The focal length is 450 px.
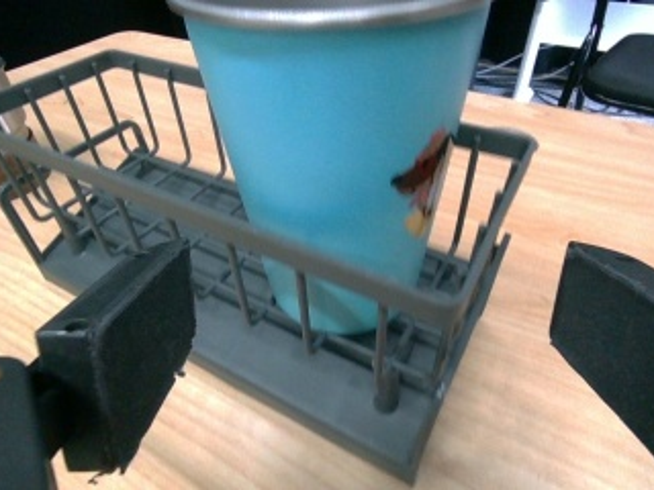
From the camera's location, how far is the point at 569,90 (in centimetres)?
98.1

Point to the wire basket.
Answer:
[203,219]

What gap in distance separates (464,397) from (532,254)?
0.109m

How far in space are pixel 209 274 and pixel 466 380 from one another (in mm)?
132

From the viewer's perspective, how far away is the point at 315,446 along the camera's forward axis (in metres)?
0.181

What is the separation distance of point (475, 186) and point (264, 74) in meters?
0.250

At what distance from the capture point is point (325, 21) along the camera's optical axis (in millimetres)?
85

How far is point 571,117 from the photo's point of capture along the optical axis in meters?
0.393

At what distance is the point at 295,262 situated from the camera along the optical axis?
0.428 feet

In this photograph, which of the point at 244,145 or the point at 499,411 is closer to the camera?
the point at 244,145

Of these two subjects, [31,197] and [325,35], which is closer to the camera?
[325,35]

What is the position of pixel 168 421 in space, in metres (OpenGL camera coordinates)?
(-0.068, -0.076, -0.191)

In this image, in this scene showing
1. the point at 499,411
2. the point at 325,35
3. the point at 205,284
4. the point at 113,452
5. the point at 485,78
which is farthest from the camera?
the point at 485,78

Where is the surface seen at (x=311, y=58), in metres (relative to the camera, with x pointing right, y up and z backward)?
(-0.003, 0.039, -0.092)

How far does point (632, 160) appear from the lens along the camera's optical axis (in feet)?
1.103

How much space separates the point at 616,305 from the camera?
2.88 inches

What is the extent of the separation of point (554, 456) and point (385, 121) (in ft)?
0.506

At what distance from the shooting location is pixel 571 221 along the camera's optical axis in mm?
283
